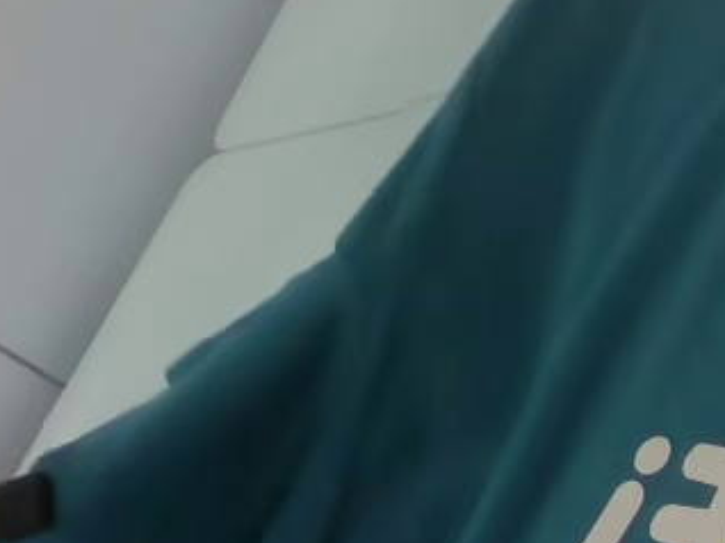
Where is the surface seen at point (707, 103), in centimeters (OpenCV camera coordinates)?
(12.8, -6.2, 51.1)

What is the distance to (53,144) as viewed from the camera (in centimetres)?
91.4

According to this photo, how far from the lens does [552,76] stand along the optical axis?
0.602 m

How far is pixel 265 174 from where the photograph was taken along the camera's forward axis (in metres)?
0.818

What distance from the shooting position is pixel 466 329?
1.776 ft

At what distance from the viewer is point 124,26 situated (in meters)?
0.936

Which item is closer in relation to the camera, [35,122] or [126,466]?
[126,466]

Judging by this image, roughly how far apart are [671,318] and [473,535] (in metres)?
0.099

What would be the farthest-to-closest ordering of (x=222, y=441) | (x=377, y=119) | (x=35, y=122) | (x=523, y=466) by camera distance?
(x=35, y=122)
(x=377, y=119)
(x=222, y=441)
(x=523, y=466)

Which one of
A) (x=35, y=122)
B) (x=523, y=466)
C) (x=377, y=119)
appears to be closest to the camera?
(x=523, y=466)

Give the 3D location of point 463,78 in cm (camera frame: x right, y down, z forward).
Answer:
(4.6, -8.8, 62.9)

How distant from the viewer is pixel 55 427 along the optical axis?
2.828 feet

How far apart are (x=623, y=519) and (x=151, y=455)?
0.189 metres

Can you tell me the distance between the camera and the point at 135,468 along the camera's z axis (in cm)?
52.0

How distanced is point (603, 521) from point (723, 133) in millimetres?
153

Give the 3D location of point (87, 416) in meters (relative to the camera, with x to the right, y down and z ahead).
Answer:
(-0.163, 0.086, 0.829)

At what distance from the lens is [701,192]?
484 millimetres

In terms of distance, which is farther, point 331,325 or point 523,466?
point 331,325

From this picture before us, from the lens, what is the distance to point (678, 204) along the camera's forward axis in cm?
49.0

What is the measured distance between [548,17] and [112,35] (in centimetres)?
39.9

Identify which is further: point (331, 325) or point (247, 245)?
point (247, 245)

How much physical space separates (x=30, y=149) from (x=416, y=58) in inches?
11.49

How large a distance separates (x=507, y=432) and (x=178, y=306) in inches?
14.29
